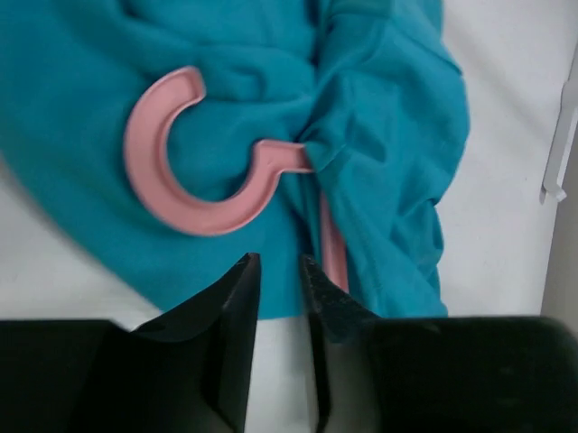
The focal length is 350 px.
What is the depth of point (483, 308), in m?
0.481
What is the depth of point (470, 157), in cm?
41.0
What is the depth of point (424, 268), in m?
0.283
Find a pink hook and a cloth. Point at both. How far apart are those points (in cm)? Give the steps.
Pink hook: pixel (193, 216), depth ≈ 17.6 cm
Cloth: pixel (352, 78), depth ≈ 21.5 cm
Difference in the image plane ≈ 12.1 cm
Depth difference = 21.5 - 17.6 = 3.9 cm
Straight-line distance = sqrt(difference in the image plane^2 + depth difference^2) = sqrt(12.1^2 + 3.9^2) = 12.7 cm
